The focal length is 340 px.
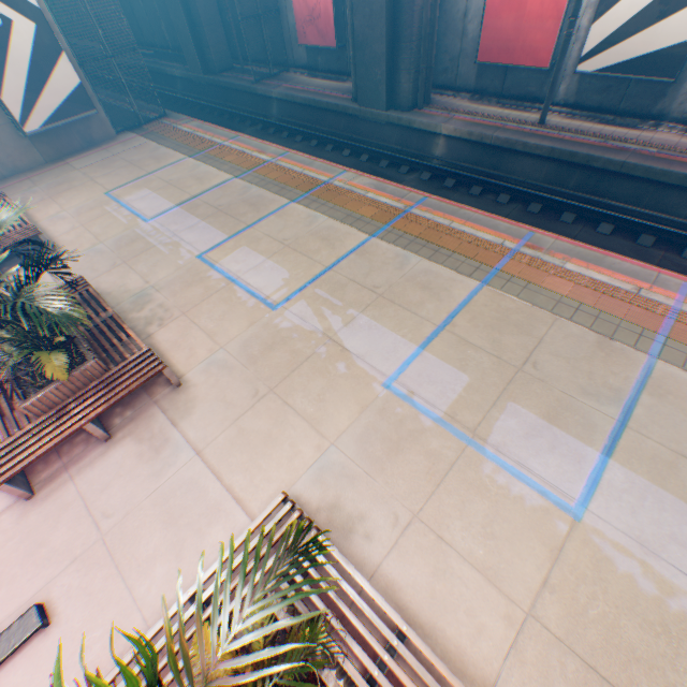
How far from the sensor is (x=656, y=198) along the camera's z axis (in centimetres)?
976

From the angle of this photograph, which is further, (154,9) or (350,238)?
(154,9)

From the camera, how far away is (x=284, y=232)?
9070 mm

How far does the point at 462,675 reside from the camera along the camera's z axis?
353 cm

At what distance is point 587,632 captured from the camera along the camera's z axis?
3.65 metres

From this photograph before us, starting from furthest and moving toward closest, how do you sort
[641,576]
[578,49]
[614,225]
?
[578,49] → [614,225] → [641,576]

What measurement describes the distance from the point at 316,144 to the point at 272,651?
682 inches

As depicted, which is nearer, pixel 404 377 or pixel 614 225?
pixel 404 377

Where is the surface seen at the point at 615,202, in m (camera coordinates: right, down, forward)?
(8.19, -4.25, 10.34)

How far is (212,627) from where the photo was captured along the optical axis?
80.7 inches

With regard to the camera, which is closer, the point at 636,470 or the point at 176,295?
the point at 636,470

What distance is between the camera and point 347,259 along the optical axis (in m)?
8.09

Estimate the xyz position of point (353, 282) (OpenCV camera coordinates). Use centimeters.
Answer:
(22, -133, 754)

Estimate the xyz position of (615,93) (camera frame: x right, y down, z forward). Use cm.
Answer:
(879, -807, 1110)

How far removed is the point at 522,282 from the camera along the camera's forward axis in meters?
7.09

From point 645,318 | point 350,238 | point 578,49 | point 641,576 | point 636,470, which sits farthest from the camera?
point 578,49

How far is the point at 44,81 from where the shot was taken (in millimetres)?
12125

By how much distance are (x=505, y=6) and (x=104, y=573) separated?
689 inches

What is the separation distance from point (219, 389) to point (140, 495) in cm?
193

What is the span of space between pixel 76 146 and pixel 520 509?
19.5 metres

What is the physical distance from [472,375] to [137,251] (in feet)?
29.1

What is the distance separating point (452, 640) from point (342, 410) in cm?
307

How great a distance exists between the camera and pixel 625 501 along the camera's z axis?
14.4 ft
